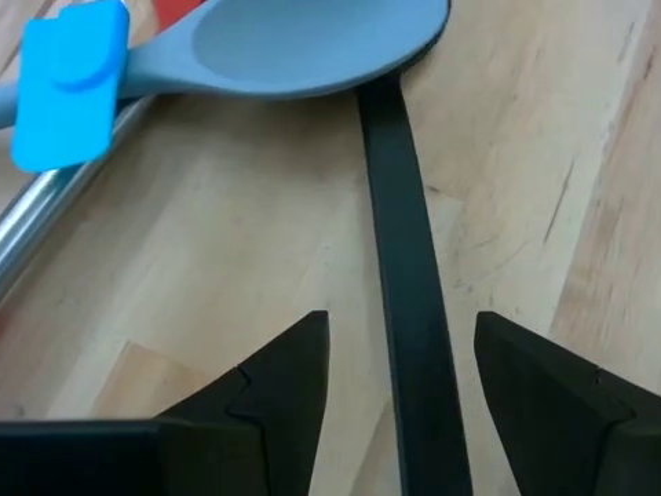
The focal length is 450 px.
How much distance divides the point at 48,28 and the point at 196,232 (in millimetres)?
74

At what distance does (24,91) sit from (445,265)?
0.466 feet

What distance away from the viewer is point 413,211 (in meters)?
0.146

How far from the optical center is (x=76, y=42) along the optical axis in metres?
0.136

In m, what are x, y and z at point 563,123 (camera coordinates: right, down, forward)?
(0.095, -0.051, 0.175)

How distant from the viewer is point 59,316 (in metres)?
0.154

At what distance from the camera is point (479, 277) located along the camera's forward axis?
0.160 metres

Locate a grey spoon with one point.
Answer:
(280, 47)

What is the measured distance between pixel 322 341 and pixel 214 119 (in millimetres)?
111

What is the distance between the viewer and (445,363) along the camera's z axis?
126 mm

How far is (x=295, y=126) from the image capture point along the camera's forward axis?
0.171 m

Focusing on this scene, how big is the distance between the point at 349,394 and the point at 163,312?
0.069m

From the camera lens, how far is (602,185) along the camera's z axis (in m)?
0.169

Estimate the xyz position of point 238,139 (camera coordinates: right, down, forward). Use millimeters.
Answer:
(-34, -40, 169)

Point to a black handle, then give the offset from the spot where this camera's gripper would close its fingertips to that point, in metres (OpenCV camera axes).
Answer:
(400, 236), offset (0.004, -0.024, 0.034)

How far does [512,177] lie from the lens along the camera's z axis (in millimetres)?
169
